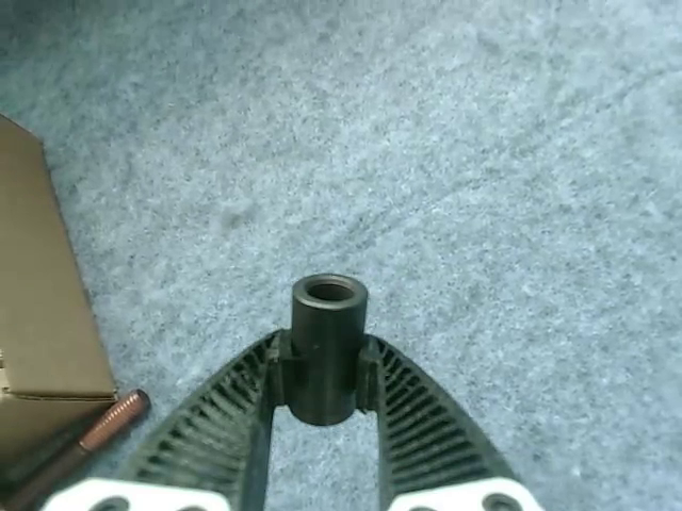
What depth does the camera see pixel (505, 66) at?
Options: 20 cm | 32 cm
20 cm

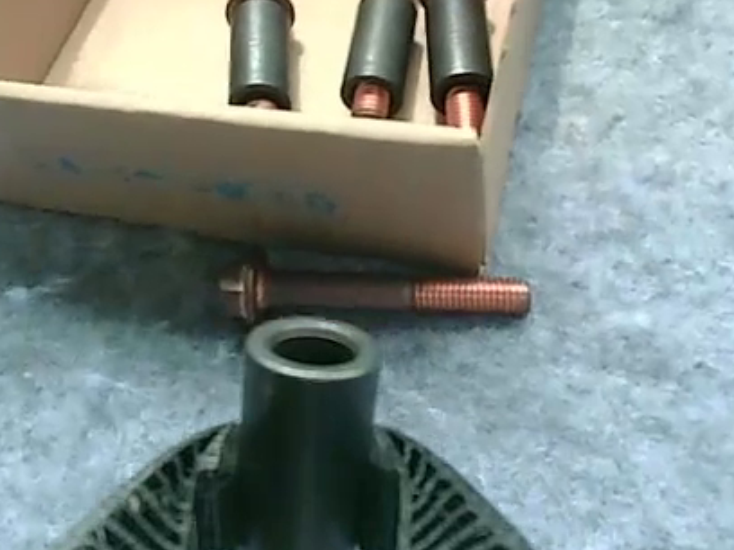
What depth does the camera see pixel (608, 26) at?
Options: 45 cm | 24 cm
24 cm

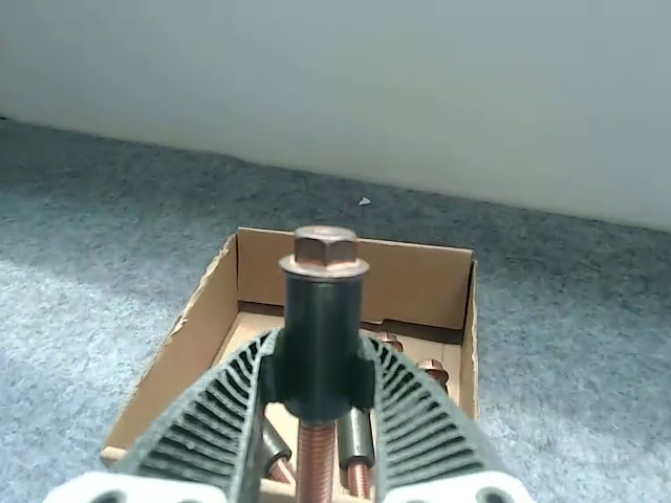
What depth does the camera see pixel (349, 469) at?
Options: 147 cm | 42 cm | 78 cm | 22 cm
22 cm

